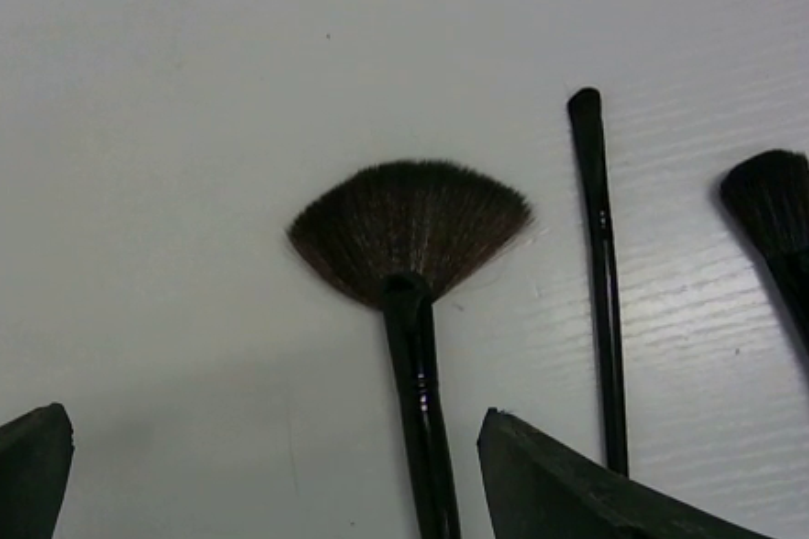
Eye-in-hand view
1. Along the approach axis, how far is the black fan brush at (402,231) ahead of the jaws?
0.10 m
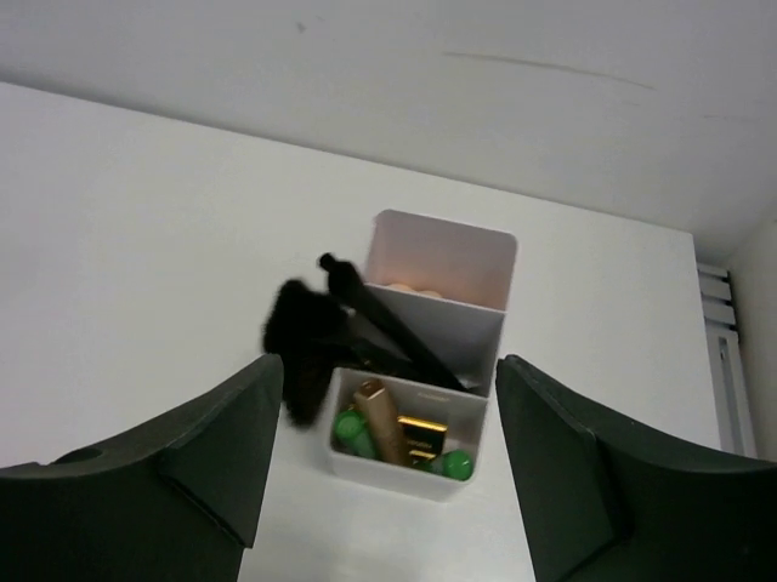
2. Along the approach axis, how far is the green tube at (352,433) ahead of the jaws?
0.05 m
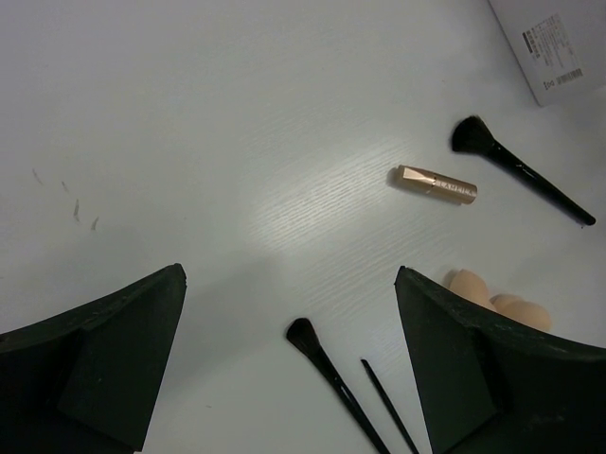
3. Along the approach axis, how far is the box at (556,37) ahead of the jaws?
0.27 m
